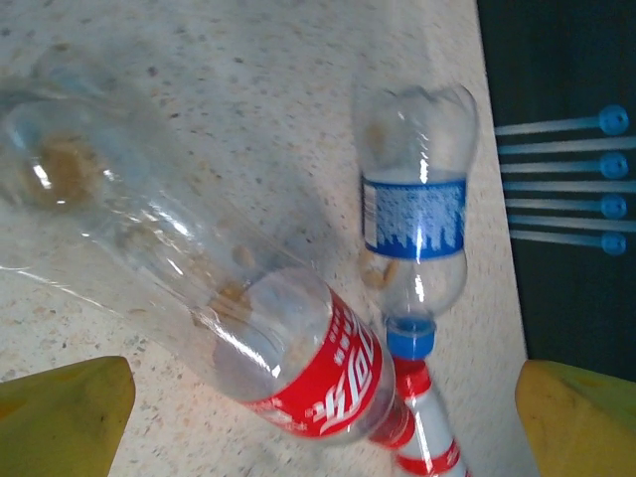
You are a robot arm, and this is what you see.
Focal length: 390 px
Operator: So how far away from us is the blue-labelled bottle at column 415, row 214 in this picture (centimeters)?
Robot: 19.8 centimeters
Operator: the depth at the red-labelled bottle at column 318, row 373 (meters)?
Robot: 0.144 meters
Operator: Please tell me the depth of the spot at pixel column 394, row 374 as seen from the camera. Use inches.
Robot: 7.3 inches
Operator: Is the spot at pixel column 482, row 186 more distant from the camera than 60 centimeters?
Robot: nope
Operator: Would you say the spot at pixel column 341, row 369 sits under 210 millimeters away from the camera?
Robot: yep
